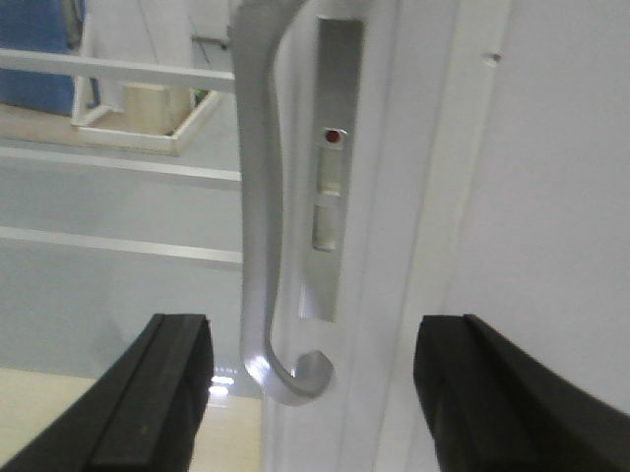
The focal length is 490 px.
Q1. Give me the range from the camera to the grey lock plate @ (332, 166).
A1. The depth is 11.5in.

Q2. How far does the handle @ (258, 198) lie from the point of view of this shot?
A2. Maybe 10.1in.

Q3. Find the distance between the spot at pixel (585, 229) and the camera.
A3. 12.4in.

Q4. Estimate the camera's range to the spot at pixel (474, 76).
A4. Roughly 10.6in.

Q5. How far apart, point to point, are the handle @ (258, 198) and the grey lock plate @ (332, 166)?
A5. Just about 2.2in.

